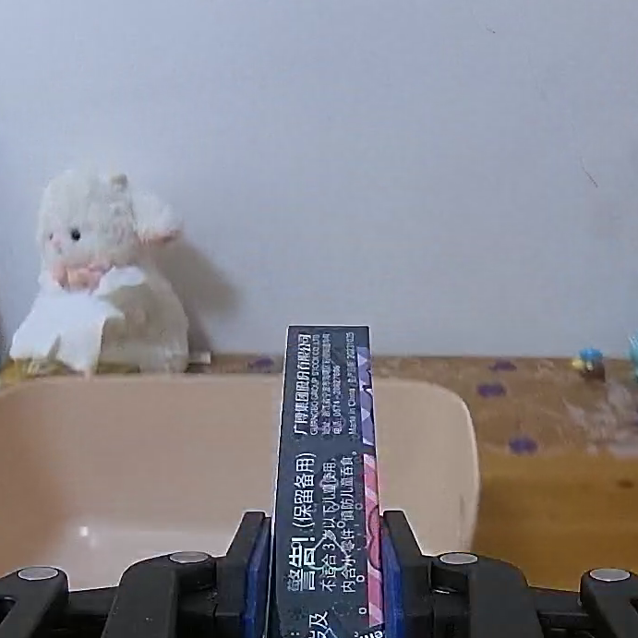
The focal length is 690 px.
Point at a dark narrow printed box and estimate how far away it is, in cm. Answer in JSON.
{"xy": [327, 629], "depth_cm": 11.2}
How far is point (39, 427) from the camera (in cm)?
43.9
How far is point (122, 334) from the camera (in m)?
0.58
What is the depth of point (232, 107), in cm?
65.6
